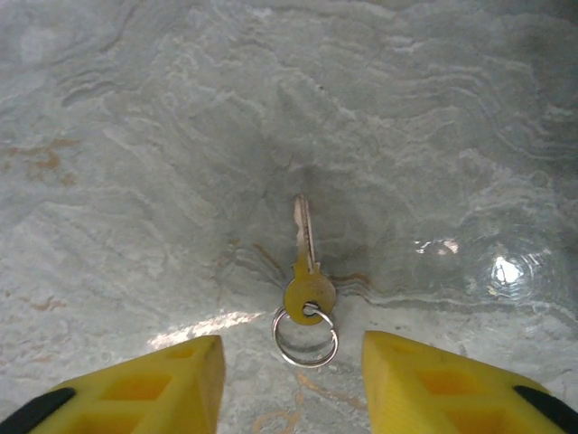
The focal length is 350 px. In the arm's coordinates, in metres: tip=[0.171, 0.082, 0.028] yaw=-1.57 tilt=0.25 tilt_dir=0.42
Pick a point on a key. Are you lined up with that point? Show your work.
Key: at (305, 262)
Spot straight below the gripper: (299, 320)
Offset right in the image ≈ 0.002 m
Offset up in the image ≈ 0.019 m
Image right, in the arm's axes = (cos(yaw), sin(yaw)) = (cos(-1.57), sin(-1.57)) = (0.001, -1.000)
Image up, in the arm's axes = (-sin(yaw), cos(yaw)) = (1.000, 0.001)
Move = offset right × image right + offset up × image up = 0.002 × (0.001, -1.000) + 0.019 × (1.000, 0.001) = (0.019, -0.002) m
Target = tip + move = (0.171, 0.082) + (0.019, -0.002) = (0.190, 0.080) m
Length of the move = √(0.019² + (-0.002)²) = 0.019 m
Lined up (within 0.02 m)? 0.019 < 0.02, so yes
